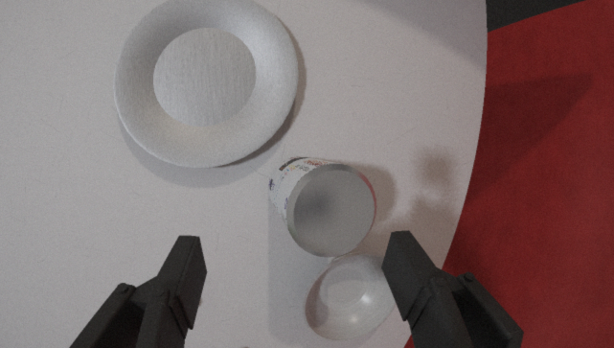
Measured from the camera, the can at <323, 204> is 17.7 cm away.
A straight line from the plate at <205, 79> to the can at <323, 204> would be 18.4 cm long.
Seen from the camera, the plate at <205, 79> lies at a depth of 25.8 cm.
